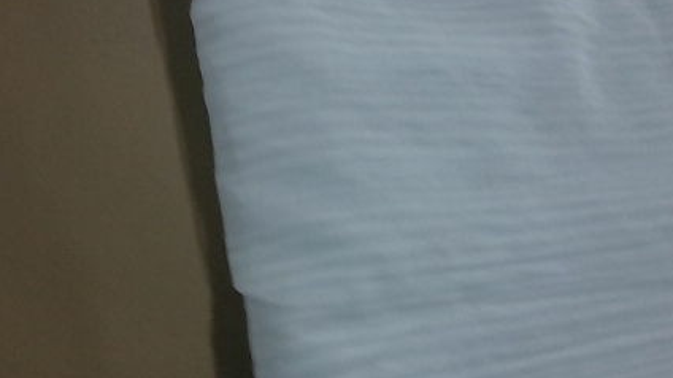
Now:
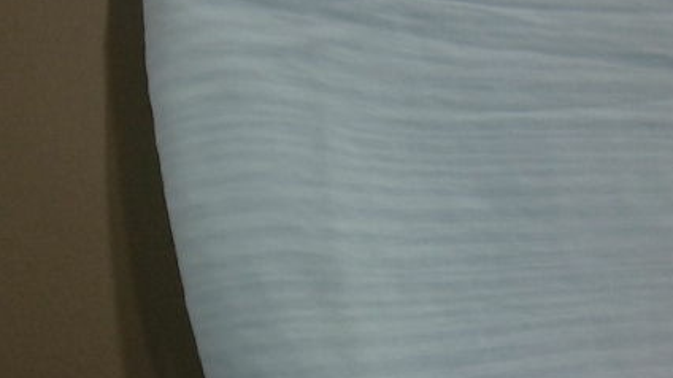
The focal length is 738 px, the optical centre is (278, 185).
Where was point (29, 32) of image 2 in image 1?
[165, 360]
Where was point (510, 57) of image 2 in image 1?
[543, 305]
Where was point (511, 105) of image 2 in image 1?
[550, 347]
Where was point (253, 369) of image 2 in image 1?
out of view
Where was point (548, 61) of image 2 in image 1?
[573, 302]
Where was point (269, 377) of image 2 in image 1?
out of view
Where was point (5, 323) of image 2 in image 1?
out of view
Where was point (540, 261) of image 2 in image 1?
out of view
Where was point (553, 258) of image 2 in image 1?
out of view
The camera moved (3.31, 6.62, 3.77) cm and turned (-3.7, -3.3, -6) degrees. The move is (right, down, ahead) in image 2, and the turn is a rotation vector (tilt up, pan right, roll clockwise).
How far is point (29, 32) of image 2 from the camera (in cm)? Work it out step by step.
Same point in image 1: (165, 360)
Lens distortion: small
Without the rotation = (165, 360) rotated by (3.7, 3.3, 6) degrees = (194, 299)
Shift in y = 299 - 32 = 267 px
Pixels from centre = 299 - 185 = 114 px
Depth = (focal length × move down - pixels from centre × move ahead) / shift = (738 × 6.62 - 114 × 3.77) / 267 = (4885.56 - 429.78) / 267 = 4455.78 / 267 = 16.7 cm
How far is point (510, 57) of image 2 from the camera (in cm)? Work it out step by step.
Same point in image 1: (543, 305)
Lens distortion: small
Without the rotation = (543, 305) rotated by (3.7, 3.3, 6) degrees = (577, 288)
Shift in y = 288 - 57 = 231 px
Pixels from centre = 288 - 185 = 103 px
Depth = (focal length × move down - pixels from centre × move ahead) / shift = (738 × 6.62 - 103 × 3.77) / 231 = (4885.56 - 388.31) / 231 = 4497.25 / 231 = 19.5 cm
